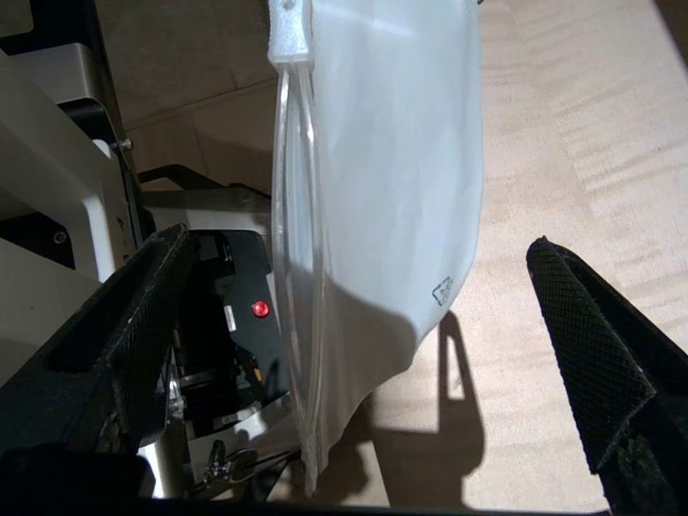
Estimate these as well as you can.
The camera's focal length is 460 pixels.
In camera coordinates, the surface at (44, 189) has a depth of 259 millimeters.
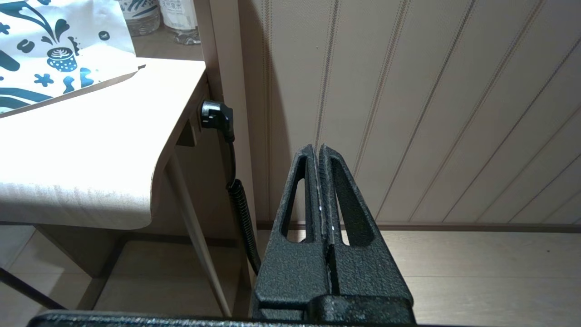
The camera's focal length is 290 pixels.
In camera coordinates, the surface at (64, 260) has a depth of 1036 millimeters.
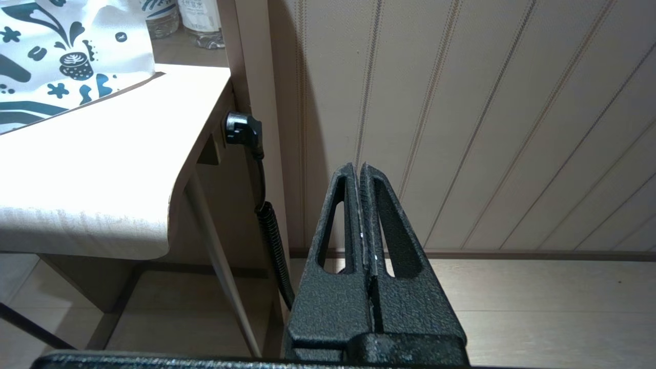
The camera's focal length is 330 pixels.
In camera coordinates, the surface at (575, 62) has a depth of 605 millimeters.
